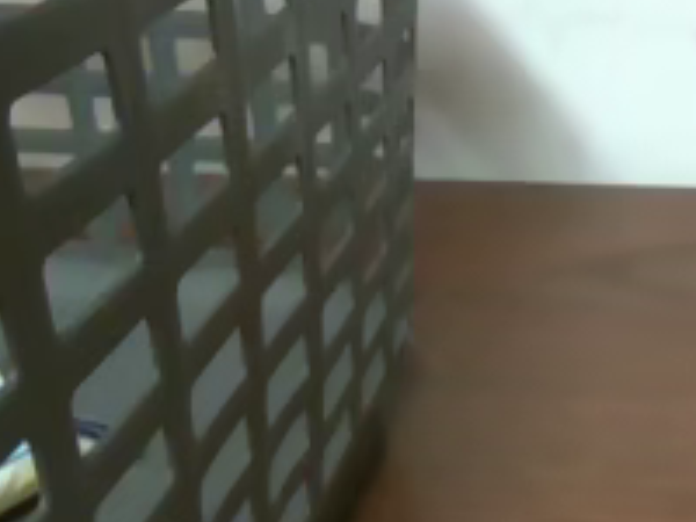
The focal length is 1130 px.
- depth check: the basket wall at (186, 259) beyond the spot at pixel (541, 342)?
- No
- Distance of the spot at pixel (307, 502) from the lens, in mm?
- Approximately 336 mm.
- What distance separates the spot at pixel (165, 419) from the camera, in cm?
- It's roughly 22.9 cm from the lens.
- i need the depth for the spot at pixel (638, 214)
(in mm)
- About 561 mm.
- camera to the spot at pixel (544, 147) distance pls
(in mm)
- It's roughly 575 mm from the lens.
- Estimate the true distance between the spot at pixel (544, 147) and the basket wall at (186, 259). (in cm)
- ~37.6 cm
